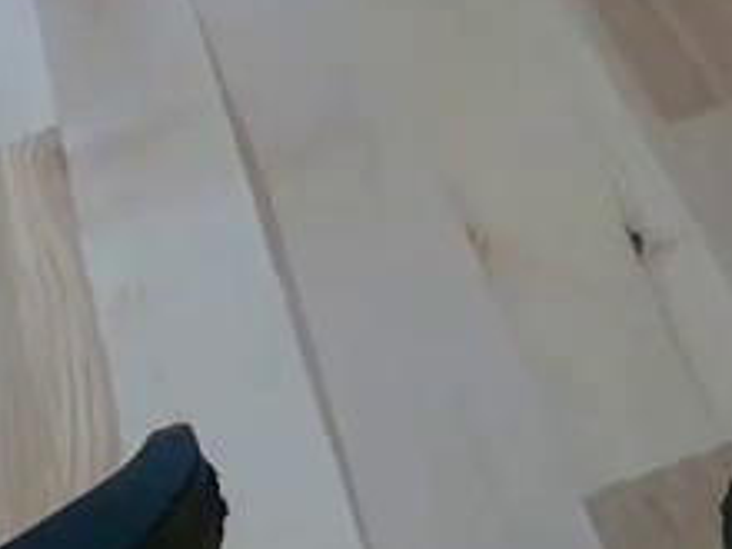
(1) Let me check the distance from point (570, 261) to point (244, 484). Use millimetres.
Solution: I'd say 85 millimetres.
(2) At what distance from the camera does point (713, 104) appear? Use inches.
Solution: It's about 9.7 inches away.
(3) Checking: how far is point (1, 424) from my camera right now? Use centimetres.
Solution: 24.4 centimetres from the camera.
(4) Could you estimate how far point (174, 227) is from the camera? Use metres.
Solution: Maybe 0.262 metres.
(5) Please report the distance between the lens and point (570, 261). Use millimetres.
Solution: Estimated at 235 millimetres.
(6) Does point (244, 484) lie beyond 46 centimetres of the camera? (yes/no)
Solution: No
